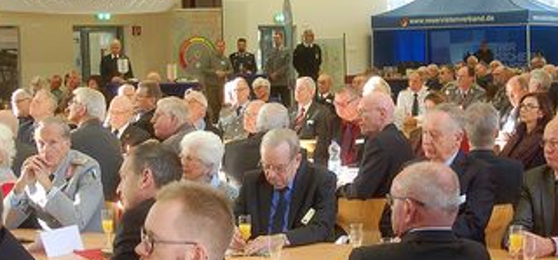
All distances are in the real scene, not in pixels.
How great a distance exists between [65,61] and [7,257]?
17.5 m

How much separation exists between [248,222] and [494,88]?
10.1 metres

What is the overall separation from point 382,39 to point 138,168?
70.3 ft

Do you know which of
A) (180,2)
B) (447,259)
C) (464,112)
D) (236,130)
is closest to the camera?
(447,259)

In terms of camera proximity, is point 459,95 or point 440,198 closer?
point 440,198

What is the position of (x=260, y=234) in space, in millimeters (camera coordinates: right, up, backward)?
(-94, -536, -5857)

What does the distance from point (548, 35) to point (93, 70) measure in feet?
30.2

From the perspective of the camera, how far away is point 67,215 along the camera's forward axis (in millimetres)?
5911

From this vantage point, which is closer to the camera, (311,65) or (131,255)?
(131,255)

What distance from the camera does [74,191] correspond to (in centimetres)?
619

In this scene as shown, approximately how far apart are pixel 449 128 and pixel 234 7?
17.3m

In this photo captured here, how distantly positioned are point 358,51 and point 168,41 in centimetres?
667

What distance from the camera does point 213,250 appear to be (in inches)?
117

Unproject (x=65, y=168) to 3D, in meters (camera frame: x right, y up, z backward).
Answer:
(-1.17, -0.21, -6.27)

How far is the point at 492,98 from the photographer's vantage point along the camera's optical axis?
1440 centimetres

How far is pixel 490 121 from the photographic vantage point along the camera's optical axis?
21.5ft

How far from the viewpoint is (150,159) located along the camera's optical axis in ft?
14.1

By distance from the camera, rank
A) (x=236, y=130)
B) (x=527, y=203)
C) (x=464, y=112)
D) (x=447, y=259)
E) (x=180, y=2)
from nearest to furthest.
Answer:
(x=447, y=259), (x=527, y=203), (x=464, y=112), (x=236, y=130), (x=180, y=2)

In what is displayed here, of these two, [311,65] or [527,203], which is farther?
[311,65]

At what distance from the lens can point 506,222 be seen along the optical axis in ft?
18.6

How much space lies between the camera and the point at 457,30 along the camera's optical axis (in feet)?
79.0

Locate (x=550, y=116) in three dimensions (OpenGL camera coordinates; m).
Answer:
(1.94, 0.10, -8.23)

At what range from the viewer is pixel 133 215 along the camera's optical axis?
406 cm
